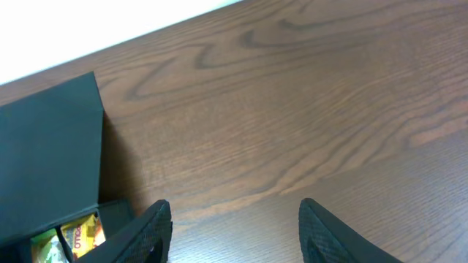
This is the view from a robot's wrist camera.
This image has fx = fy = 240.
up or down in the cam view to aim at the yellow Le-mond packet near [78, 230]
Down.
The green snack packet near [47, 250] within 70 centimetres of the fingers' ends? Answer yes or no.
Yes.
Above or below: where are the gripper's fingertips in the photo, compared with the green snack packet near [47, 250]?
Above.
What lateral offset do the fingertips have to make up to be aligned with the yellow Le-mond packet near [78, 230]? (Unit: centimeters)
Left 23.3 centimetres.
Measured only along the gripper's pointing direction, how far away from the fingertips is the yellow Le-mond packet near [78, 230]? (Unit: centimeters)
18.7 centimetres.
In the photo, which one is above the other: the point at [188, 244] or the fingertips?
The fingertips.
